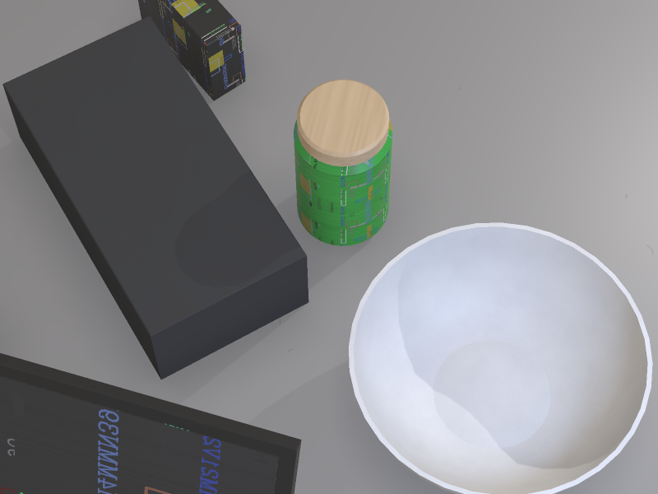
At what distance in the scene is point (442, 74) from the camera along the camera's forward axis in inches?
45.72

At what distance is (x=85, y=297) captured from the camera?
1077 mm

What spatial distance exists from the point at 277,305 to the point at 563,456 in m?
0.21

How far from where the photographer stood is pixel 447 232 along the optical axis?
102.6 cm

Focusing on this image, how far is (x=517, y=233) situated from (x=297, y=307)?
15.7 centimetres

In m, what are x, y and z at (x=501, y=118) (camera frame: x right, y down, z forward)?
(0.123, -0.092, 1.143)

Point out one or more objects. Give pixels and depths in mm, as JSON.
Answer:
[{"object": "bowl", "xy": [500, 361], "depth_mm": 1048}]

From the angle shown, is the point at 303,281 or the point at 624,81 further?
the point at 624,81

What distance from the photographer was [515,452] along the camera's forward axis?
3.336ft

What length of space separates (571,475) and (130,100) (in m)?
0.38

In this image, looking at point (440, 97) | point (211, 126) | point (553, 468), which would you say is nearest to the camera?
point (553, 468)

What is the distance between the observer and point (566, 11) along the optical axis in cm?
118.7

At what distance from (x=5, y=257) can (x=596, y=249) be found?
0.41 meters

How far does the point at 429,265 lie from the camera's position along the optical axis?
40.87 inches

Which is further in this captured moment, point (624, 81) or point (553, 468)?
point (624, 81)

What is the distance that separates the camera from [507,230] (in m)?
1.03

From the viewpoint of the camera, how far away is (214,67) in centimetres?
111.7

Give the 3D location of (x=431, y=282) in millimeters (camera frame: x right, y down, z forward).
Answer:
(67, 23, 1045)
